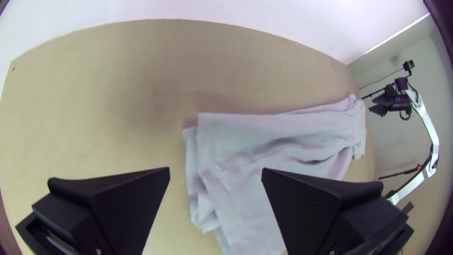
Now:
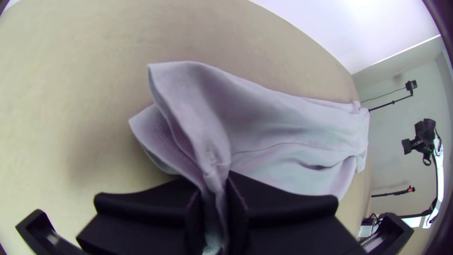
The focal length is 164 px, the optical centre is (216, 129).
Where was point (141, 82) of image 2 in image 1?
[187, 130]
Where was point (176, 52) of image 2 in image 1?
[203, 103]
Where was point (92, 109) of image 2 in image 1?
[159, 153]
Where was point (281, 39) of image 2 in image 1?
[276, 63]
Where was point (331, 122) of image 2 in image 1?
[322, 126]
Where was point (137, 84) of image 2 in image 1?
[185, 132]
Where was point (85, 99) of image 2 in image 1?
[152, 147]
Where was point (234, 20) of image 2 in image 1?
[237, 59]
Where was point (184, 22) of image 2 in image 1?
[203, 75]
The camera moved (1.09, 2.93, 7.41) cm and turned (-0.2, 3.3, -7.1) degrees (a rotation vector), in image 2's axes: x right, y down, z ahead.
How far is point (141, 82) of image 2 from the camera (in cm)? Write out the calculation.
Match in image 1: (187, 130)
Lens distortion: too large to triangulate
Depth ≈ 10.4 cm
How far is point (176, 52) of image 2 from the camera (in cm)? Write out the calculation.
Match in image 1: (203, 103)
Lens distortion: too large to triangulate
Depth ≈ 12.2 cm
